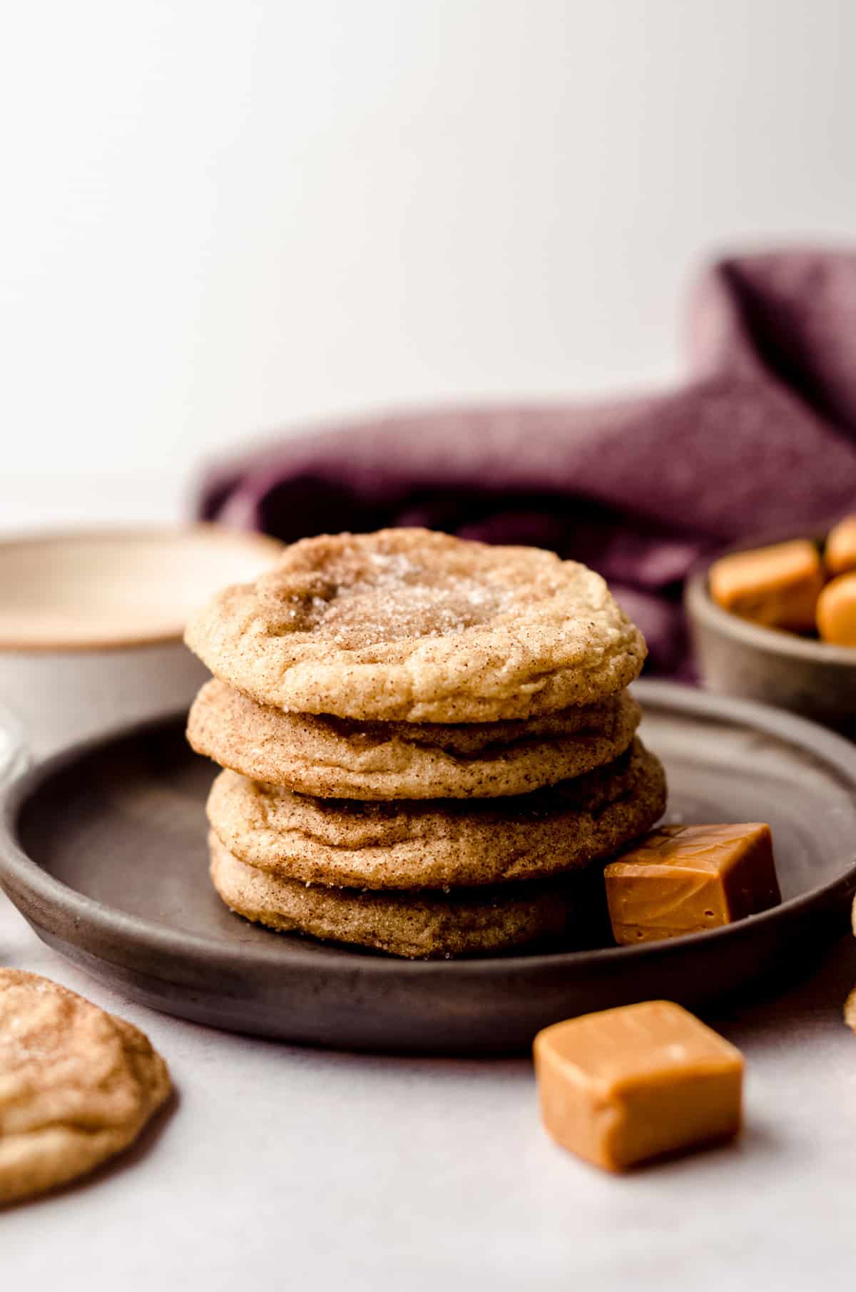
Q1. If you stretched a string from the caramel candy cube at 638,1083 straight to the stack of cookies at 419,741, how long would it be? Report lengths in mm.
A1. 67 mm

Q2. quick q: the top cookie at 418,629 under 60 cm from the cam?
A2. Yes

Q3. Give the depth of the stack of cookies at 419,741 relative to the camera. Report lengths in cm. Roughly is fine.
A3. 35 cm

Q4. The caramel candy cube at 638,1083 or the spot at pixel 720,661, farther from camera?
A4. The spot at pixel 720,661

